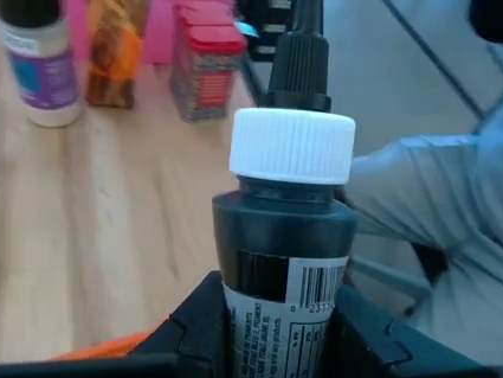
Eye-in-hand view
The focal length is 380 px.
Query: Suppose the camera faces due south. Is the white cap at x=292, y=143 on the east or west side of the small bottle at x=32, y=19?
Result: West
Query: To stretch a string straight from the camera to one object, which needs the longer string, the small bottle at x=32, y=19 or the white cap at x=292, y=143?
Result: The small bottle
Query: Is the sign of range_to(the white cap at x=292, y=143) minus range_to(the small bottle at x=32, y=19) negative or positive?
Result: Negative
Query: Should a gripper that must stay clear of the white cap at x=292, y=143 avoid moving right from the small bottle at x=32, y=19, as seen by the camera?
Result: Yes
